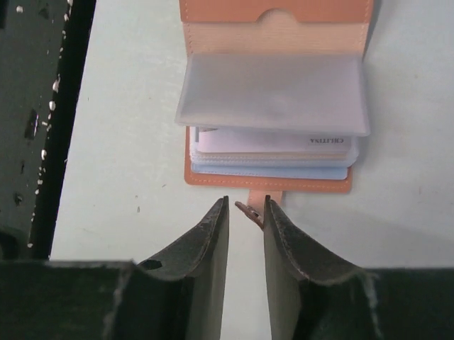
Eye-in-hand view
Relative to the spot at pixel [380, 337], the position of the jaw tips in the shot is higher.
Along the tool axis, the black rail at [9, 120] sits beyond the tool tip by 7.1 cm.
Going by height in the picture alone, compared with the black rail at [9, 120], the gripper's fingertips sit lower.
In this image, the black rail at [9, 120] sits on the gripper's left.
